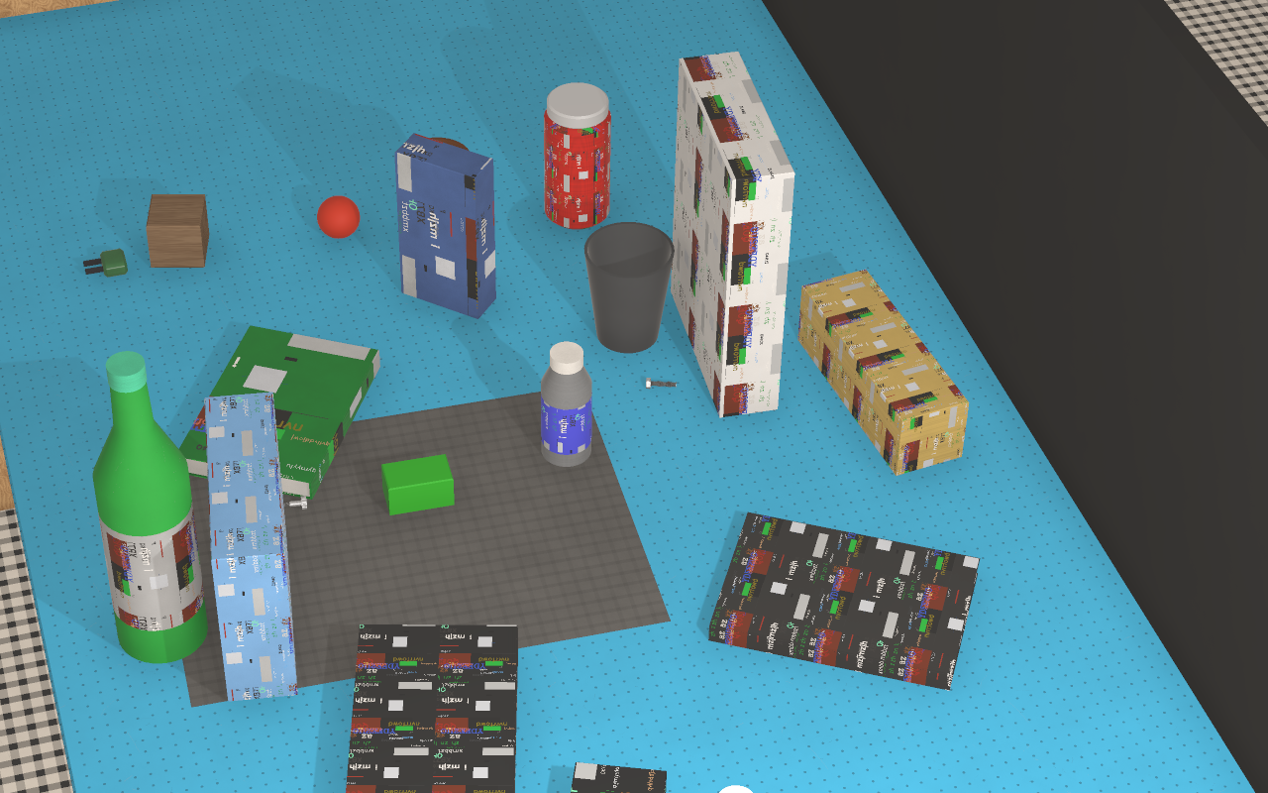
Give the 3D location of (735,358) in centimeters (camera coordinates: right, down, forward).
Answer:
(9.3, -3.5, 246.3)

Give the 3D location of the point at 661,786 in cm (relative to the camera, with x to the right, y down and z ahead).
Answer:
(2.2, 30.9, 213.8)

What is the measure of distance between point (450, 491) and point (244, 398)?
0.228 metres

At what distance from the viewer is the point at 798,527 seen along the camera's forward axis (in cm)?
237.4

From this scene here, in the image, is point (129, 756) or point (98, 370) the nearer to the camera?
point (129, 756)

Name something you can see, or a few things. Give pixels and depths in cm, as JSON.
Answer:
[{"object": "book", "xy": [846, 601], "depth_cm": 230.8}, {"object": "plug", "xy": [109, 264], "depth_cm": 263.6}]

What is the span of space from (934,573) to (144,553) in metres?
0.676

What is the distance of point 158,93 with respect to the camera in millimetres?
2878

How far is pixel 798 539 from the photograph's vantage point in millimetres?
2363

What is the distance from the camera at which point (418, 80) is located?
9.529ft

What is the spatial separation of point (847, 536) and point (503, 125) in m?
0.710

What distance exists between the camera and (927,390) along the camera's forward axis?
96.07 inches

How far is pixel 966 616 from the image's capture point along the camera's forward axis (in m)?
2.323

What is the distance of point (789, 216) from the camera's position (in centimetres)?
236.6

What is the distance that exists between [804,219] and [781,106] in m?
0.196

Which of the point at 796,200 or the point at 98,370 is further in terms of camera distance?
the point at 796,200

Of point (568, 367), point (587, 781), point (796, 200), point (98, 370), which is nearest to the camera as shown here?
point (587, 781)

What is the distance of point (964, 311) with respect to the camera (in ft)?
8.556
